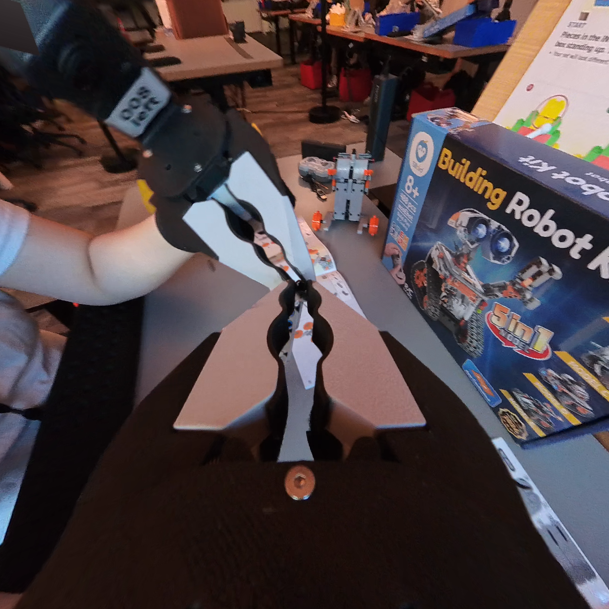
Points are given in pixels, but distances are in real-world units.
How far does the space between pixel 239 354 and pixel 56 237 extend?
1.339 feet

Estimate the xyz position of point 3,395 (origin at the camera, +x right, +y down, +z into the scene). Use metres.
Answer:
(-0.364, 0.110, 0.309)

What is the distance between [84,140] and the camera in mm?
3049

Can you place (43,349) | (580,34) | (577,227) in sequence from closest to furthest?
(577,227) < (580,34) < (43,349)

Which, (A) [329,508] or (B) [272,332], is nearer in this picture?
(A) [329,508]

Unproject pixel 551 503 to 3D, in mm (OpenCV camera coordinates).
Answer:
(236, 191, 245)

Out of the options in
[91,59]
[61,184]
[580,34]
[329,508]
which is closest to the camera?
[329,508]

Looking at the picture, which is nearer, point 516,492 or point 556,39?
point 516,492

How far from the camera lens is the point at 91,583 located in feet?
0.13

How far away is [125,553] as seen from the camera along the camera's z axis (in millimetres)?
42

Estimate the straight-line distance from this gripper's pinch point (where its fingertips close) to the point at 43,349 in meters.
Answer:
0.46

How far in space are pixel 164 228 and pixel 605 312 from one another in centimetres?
30.6

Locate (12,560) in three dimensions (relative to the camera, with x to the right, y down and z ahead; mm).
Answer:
(-259, 227, 227)

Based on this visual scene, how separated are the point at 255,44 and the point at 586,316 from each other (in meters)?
2.39

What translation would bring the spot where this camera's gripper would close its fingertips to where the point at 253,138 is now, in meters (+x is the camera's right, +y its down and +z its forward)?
(-0.032, -0.095, 0.014)

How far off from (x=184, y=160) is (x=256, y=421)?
180mm

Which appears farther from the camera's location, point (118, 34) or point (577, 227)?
point (577, 227)

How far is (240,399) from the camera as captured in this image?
7.1 centimetres

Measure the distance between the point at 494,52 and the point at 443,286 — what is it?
228.5 cm

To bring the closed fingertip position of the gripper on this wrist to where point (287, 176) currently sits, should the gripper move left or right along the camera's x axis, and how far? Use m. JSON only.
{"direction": "left", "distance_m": 0.046}

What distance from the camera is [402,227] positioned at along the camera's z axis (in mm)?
375

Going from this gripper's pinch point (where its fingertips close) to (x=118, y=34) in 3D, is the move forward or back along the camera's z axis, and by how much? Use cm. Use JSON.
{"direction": "back", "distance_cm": 3.4}

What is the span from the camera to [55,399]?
1.042 ft

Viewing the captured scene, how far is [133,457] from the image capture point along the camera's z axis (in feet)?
0.19

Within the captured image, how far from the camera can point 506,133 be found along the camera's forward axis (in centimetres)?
24.6

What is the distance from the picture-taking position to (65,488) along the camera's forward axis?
0.26 meters

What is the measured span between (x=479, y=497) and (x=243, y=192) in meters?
0.18
